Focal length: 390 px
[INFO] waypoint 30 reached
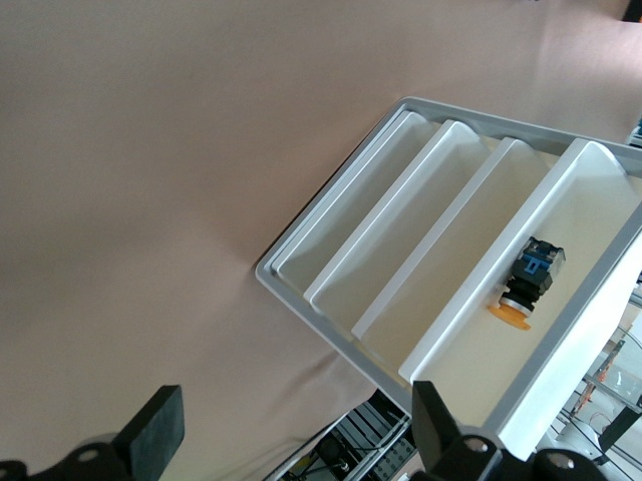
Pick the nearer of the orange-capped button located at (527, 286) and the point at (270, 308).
The orange-capped button located at (527, 286)
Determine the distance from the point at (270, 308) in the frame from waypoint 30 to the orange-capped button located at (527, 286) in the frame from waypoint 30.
~302 mm
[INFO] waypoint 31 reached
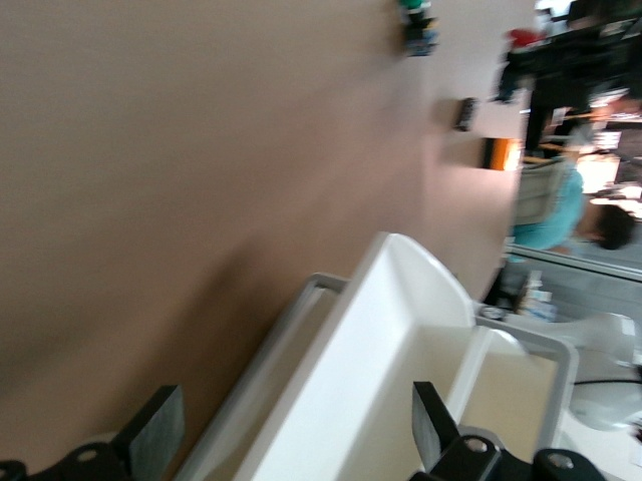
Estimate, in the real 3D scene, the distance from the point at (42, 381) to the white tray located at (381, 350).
~260 mm
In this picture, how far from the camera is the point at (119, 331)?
~299 mm
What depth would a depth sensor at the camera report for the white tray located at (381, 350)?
~353 mm
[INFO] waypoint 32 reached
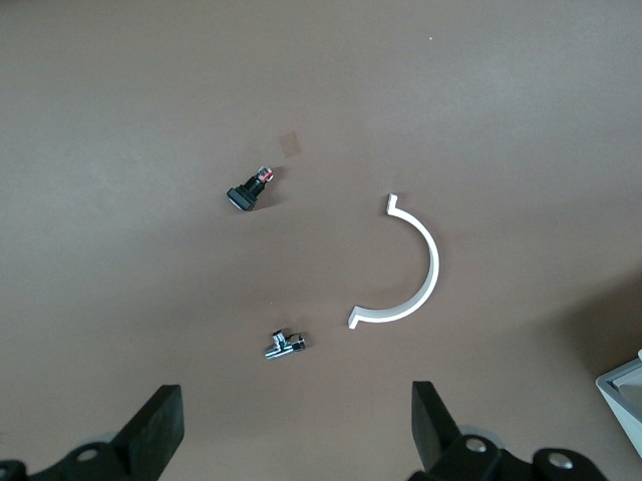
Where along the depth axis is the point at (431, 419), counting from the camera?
~120 mm
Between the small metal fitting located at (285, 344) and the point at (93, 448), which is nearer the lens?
The point at (93, 448)
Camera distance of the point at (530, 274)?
~526 mm
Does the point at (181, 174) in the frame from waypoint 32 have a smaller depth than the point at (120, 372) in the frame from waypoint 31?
No
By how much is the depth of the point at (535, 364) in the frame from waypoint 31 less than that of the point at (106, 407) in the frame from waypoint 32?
262 mm
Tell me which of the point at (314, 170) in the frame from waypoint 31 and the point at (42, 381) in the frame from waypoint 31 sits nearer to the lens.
The point at (42, 381) in the frame from waypoint 31
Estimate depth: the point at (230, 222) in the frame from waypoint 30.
~399 mm
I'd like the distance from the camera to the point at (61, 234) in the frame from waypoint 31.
~252 mm
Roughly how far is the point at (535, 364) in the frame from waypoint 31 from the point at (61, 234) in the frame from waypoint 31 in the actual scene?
~393 mm
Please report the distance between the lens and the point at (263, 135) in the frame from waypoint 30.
~377 mm
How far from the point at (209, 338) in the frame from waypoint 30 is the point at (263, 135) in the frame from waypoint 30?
~241 mm
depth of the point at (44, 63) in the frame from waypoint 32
~499 mm
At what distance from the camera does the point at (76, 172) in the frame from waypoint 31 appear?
~252 mm
